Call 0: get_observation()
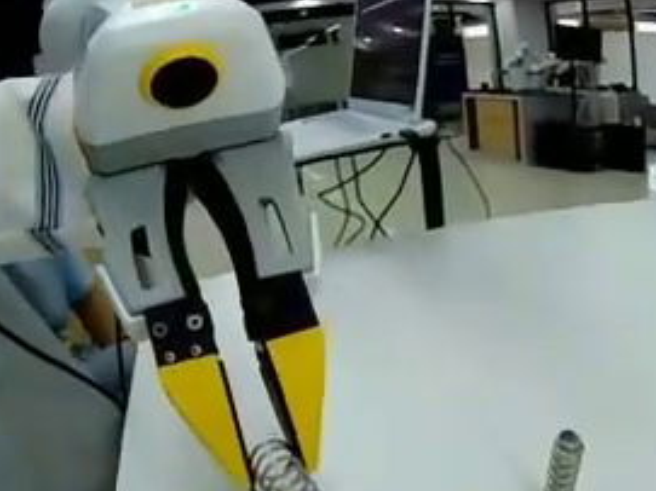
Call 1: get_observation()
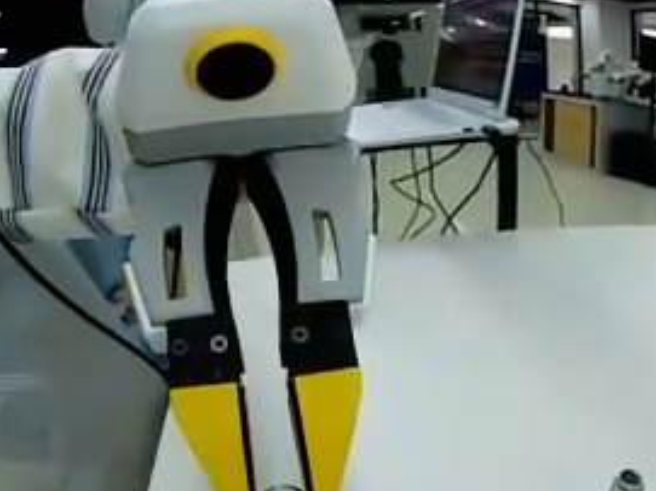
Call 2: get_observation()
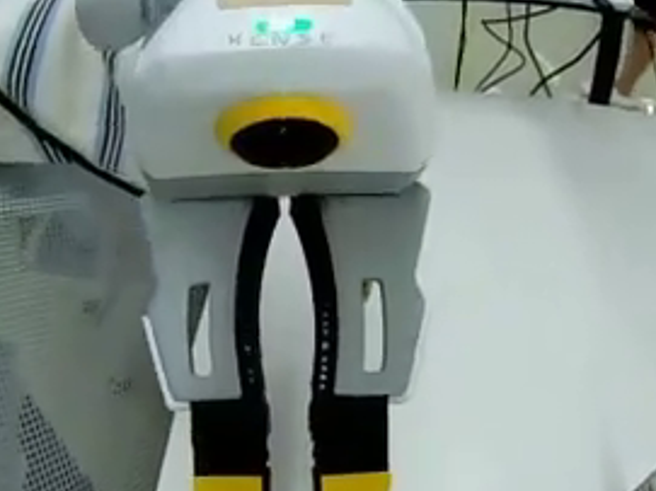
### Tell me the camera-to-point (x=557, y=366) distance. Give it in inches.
10.9 inches.

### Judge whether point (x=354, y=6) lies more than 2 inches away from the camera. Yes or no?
Yes.

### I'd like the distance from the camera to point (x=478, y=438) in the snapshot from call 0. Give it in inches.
11.6 inches.

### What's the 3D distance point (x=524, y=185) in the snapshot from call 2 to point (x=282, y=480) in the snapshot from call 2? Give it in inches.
12.5 inches.

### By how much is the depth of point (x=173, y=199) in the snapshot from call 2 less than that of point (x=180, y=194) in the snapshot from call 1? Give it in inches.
1.1 inches.

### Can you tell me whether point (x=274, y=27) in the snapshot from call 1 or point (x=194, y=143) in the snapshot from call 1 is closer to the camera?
Point (x=274, y=27) in the snapshot from call 1.

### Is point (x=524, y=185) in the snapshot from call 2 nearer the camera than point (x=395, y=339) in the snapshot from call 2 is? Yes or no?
No.

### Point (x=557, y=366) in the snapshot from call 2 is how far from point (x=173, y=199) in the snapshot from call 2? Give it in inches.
9.4 inches.

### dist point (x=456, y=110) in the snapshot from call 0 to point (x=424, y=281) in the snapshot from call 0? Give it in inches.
214.5 inches.

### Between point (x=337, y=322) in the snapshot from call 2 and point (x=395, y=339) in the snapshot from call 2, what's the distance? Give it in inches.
0.7 inches.

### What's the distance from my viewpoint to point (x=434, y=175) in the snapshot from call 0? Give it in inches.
33.0 inches.

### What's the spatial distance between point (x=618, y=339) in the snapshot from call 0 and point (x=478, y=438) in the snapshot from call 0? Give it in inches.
7.2 inches.

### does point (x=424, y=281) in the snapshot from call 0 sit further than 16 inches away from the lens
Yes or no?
Yes.

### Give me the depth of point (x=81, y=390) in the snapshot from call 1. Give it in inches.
12.0 inches.

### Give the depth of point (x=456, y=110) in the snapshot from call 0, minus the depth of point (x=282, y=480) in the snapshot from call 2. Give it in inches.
210.2 inches.

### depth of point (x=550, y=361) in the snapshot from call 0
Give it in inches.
14.3 inches.

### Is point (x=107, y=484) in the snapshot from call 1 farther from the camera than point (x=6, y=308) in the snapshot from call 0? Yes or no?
No.

